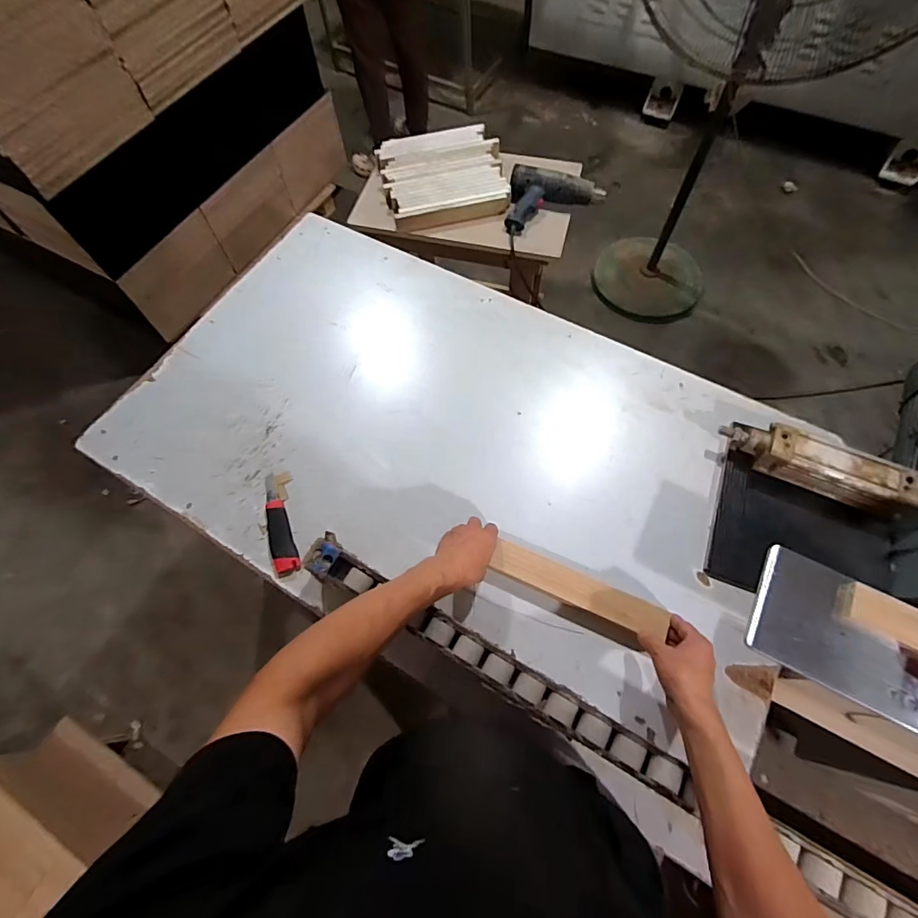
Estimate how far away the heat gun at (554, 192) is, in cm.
118.4
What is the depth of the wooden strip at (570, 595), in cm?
67.6
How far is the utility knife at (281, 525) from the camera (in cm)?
75.1
